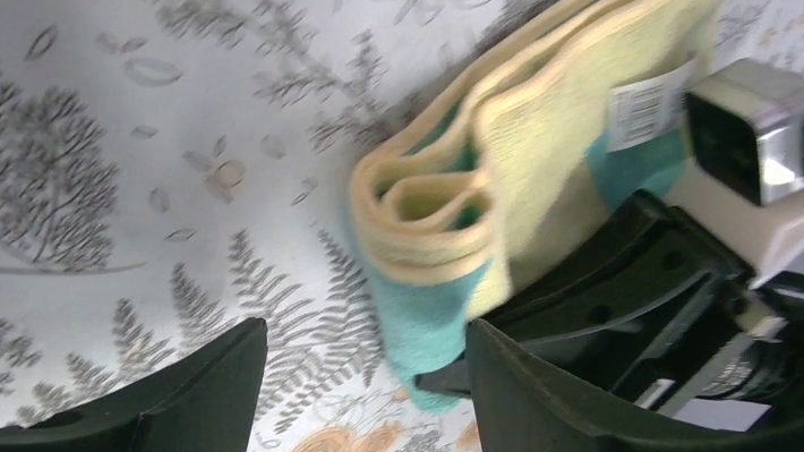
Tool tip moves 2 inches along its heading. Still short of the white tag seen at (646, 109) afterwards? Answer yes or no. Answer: Yes
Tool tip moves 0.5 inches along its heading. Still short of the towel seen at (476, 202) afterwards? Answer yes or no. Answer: Yes
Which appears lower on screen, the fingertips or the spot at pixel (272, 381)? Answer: The spot at pixel (272, 381)
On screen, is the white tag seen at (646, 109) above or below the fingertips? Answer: Above
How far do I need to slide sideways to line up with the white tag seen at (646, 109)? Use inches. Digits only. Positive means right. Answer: 4.5
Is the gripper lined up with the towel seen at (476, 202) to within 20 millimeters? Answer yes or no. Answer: No
